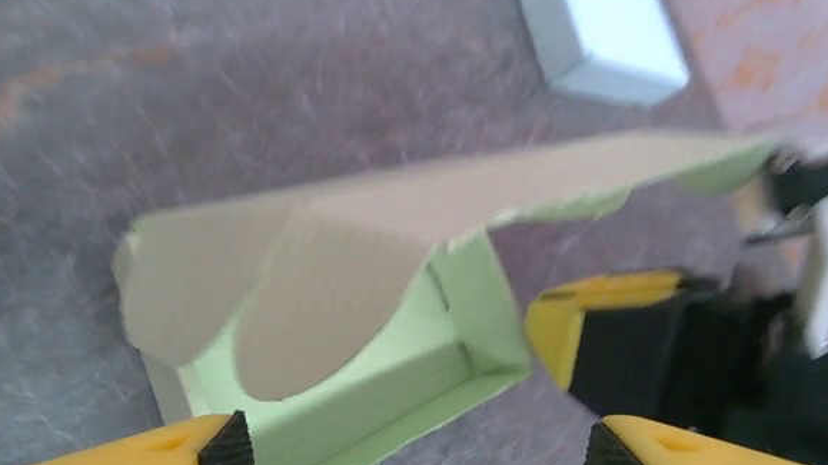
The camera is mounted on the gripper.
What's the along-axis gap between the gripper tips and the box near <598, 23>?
37.9 centimetres

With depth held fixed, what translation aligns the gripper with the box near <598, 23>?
right by 13.3 centimetres; up by 3.1 centimetres

